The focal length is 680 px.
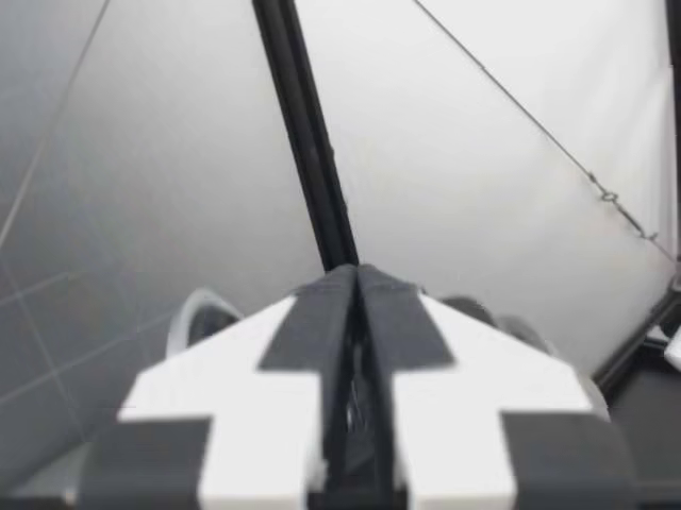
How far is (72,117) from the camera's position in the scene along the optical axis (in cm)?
36.5

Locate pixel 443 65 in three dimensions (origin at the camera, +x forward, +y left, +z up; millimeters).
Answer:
(544, -66, 149)

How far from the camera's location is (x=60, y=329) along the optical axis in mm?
369

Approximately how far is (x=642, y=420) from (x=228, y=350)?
58.7 centimetres

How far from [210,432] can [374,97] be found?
1.520ft

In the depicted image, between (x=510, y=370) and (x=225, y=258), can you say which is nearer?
(x=510, y=370)

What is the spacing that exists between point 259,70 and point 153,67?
0.238 feet

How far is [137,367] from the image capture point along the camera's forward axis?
40.0 cm

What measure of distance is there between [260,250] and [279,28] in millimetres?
146

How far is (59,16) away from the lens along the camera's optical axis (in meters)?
0.356

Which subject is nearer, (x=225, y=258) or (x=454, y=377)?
(x=454, y=377)

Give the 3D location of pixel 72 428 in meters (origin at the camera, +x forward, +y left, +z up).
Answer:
(0.378, 0.161, -0.100)

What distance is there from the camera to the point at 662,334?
2.192ft

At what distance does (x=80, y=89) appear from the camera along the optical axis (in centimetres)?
36.6

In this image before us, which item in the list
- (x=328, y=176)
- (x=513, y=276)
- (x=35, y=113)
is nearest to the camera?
(x=35, y=113)

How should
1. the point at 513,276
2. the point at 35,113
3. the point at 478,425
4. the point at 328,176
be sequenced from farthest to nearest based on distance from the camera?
the point at 513,276 > the point at 328,176 > the point at 35,113 > the point at 478,425

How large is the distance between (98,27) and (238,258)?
16.0 cm

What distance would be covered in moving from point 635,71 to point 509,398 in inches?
28.12

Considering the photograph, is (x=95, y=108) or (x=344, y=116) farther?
(x=344, y=116)

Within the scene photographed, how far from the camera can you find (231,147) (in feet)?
1.412

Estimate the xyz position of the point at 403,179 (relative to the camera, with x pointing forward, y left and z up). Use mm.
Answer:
(528, -33, 56)

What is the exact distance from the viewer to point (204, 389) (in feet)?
0.220

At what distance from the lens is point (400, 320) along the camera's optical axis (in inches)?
3.40
